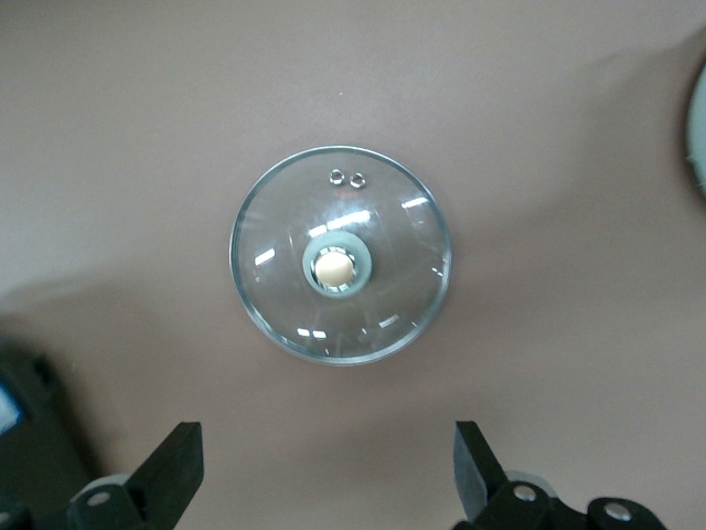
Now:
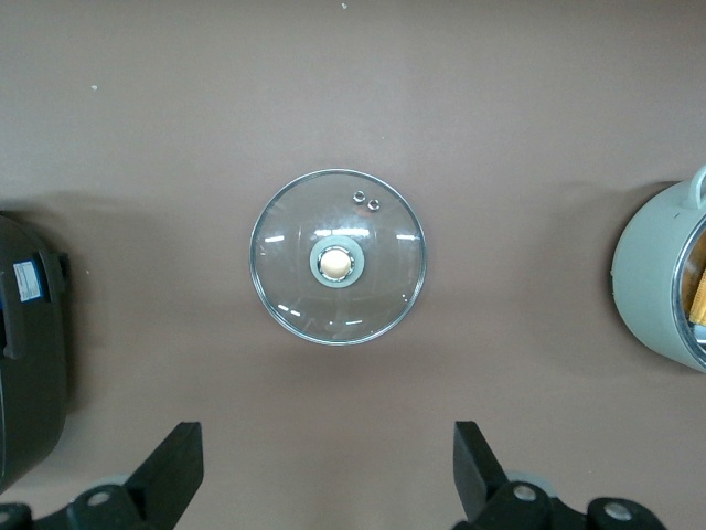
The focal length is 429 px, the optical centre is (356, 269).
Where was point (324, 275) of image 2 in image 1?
[327, 287]
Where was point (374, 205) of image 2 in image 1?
[358, 181]
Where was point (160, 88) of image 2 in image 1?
[66, 134]
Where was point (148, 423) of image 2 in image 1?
[200, 504]
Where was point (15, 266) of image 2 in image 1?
out of view
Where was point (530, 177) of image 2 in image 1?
[542, 73]
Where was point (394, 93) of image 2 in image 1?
[335, 32]
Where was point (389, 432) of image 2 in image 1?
hidden
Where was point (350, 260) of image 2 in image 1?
[350, 259]
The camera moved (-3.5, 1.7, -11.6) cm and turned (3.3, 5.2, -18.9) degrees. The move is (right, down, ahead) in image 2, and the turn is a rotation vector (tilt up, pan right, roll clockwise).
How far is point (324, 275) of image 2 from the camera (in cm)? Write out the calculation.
In image 1: (327, 287)
Lens distortion: small
With the camera's turn undone = (327, 287) rotated by (-3.3, -5.2, 18.9) degrees = (280, 295)
Shift in x = 280 − 324 = -44 px
Pixels from centre = 280 − 356 = -76 px
Depth = (focal length × move right − pixels from centre × move ahead) / shift = (429 × (-3.5) − (-76) × (-11.6)) / (-44) = (-1501.5 − 881.6) / (-44) = -2383.1 / (-44) = 54.2 cm
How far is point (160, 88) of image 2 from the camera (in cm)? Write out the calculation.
In image 1: (66, 134)
Lens distortion: small
With the camera's turn undone = (66, 134) rotated by (-3.3, -5.2, 18.9) degrees = (73, 57)
Shift in x = 73 − 160 = -87 px
Pixels from centre = 73 − 356 = -283 px
Depth = (focal length × move right − pixels from centre × move ahead) / shift = (429 × (-3.5) − (-283) × (-11.6)) / (-87) = (-1501.5 − 3282.8) / (-87) = -4784.3 / (-87) = 55.0 cm
